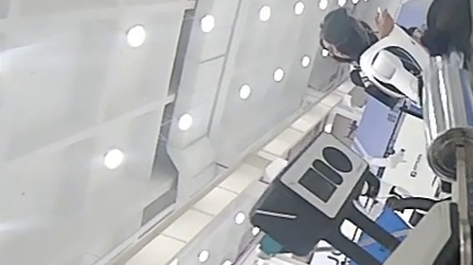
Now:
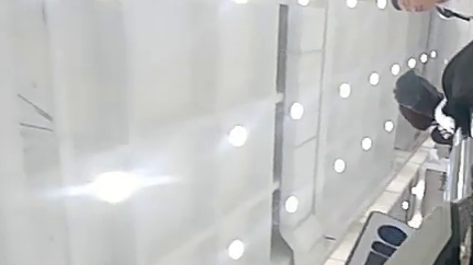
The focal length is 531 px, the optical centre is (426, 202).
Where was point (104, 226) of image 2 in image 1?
out of view
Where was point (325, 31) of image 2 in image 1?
out of view
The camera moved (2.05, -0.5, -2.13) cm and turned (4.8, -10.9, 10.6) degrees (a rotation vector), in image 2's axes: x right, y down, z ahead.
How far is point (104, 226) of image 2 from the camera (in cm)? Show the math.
In image 1: out of view, so can't triangulate
Estimated depth ≈ 377.4 cm
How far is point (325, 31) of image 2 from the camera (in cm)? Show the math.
In image 1: out of view, so can't triangulate
Estimated depth ≈ 574.6 cm
